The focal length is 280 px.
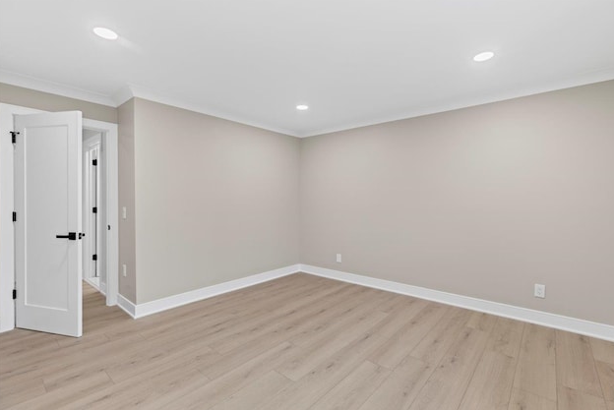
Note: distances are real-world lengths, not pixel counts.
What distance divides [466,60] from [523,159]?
53.3 inches

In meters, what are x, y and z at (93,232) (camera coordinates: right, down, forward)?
(-3.32, 0.43, 4.47)

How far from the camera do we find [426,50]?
2.29m

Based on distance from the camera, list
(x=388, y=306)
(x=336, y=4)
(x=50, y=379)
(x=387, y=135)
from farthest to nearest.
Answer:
(x=387, y=135) → (x=388, y=306) → (x=50, y=379) → (x=336, y=4)

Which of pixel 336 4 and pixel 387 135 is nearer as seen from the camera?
pixel 336 4

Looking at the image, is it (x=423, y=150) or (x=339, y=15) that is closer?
(x=339, y=15)

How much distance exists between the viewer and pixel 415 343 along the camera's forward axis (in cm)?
257

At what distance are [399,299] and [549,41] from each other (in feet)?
9.82

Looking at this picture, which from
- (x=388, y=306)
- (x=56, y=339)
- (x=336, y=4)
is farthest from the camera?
(x=388, y=306)

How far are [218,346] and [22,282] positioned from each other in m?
2.13

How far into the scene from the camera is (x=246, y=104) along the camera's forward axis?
11.9ft

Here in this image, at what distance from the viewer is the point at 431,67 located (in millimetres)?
2575

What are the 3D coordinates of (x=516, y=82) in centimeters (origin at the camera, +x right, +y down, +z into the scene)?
(212, -125, 285)

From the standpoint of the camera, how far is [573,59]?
7.88 feet

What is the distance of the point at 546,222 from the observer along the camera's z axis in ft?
9.59

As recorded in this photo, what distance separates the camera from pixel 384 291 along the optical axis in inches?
158

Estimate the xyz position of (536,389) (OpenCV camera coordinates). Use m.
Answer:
(1.58, 1.27, 1.95)

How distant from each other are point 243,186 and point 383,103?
7.39ft

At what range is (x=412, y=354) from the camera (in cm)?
239

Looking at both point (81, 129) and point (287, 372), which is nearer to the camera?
point (287, 372)

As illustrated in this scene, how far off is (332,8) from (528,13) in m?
1.28

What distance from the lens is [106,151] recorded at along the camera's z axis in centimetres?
341

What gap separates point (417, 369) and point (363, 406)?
634 millimetres
